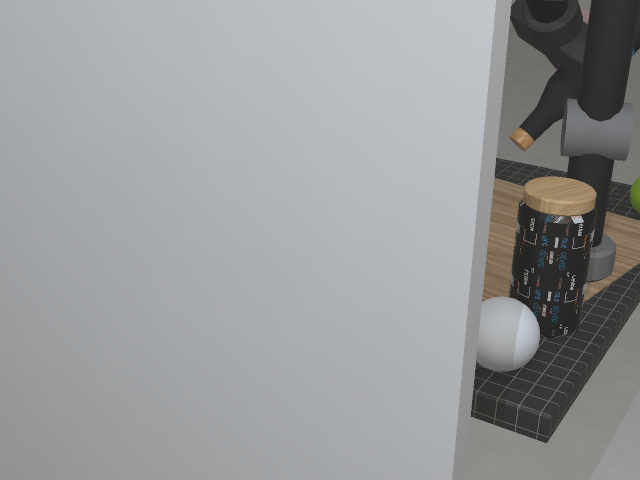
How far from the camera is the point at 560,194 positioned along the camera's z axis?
0.821 metres

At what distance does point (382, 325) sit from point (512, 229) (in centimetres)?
62.0

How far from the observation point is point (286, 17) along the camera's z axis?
18.82 inches

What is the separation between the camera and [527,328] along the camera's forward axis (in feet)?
2.572

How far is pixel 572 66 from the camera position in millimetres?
1102

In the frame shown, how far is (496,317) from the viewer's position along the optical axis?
30.91 inches

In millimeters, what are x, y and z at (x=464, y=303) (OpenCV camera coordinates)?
(77, 34, 481)

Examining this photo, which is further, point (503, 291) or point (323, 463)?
point (503, 291)

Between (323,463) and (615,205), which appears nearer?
(323,463)

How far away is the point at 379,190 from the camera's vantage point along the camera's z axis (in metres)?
0.485

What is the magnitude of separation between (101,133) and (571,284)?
1.525 feet

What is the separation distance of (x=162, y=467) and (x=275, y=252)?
0.756ft

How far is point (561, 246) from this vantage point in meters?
0.821

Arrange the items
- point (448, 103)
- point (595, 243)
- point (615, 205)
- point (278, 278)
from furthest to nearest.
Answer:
point (615, 205) > point (595, 243) > point (278, 278) > point (448, 103)

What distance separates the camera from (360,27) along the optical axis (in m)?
0.456

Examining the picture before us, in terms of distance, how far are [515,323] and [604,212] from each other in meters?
0.247

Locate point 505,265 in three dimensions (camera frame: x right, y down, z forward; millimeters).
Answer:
(206, 28, 1010)
